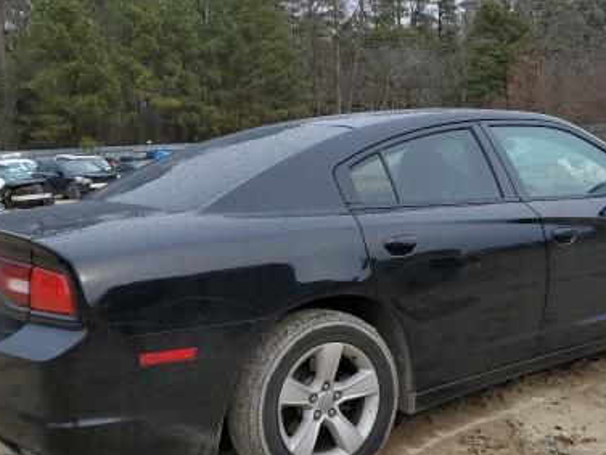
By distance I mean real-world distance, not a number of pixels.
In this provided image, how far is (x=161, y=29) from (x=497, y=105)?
2422 cm

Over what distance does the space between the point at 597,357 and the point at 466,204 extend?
167 centimetres

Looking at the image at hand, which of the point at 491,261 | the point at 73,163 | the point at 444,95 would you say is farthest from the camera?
the point at 444,95

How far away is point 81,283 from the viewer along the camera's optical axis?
2559mm

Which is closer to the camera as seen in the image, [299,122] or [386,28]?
[299,122]

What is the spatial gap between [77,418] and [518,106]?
178ft

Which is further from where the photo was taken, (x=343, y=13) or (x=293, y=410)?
(x=343, y=13)

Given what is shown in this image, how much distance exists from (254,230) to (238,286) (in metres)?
0.24

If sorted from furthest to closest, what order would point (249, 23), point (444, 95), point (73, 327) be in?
point (444, 95) → point (249, 23) → point (73, 327)

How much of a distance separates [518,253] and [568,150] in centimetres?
85

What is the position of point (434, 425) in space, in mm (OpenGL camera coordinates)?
(621, -933, -3572)

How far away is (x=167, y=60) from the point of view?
47557mm

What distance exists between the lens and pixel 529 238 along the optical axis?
3478 millimetres

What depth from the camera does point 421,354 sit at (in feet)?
10.5

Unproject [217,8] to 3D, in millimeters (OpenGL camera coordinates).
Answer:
(-5215, 13531, -49859)

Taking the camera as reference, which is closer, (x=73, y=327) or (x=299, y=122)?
(x=73, y=327)

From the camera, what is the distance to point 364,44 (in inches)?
2389

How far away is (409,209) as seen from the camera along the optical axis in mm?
3244

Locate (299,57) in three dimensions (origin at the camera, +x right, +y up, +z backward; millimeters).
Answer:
(-149, 11345, -52944)

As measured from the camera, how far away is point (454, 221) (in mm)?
3302

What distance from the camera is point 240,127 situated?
170 ft

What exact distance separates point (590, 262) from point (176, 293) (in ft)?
6.97

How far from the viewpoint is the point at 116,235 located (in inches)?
108
